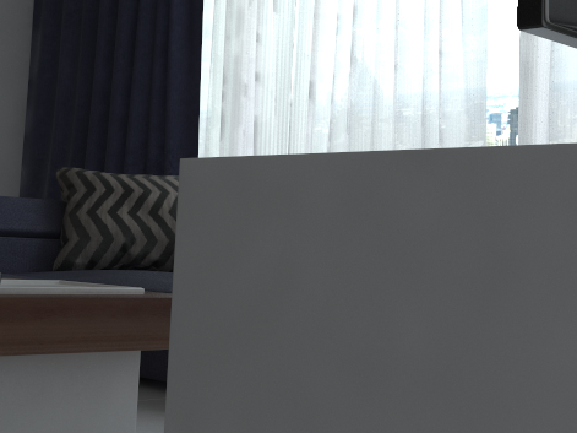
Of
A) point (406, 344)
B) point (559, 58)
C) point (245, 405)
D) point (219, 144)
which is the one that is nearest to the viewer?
point (406, 344)

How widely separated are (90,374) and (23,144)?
4681 mm

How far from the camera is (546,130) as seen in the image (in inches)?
162

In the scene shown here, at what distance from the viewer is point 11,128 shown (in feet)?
21.5

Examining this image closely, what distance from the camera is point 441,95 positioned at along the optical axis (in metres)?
4.44

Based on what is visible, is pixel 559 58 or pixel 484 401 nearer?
pixel 484 401

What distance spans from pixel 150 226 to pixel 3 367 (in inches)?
93.9

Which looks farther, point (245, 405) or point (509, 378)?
point (245, 405)

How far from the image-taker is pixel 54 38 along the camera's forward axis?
646 centimetres

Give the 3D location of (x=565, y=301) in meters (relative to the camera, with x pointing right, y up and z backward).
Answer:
(0.13, -0.04, -0.53)

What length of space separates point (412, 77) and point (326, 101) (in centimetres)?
50

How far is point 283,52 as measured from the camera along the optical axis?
5186 mm

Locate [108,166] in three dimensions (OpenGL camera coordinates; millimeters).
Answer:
(-983, 276, -5900)

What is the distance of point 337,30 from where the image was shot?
4913mm

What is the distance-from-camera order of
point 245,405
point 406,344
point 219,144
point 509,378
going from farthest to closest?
point 219,144, point 245,405, point 406,344, point 509,378

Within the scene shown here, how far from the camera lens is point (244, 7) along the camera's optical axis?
17.8 feet

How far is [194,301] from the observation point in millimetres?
722

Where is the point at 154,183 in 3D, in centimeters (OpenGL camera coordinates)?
(-56, 14, -453)

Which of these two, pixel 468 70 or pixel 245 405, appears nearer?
pixel 245 405

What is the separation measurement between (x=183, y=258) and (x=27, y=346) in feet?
4.16

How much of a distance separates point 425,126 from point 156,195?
1.16 metres

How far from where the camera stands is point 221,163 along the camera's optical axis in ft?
2.33

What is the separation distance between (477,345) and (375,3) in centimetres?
438
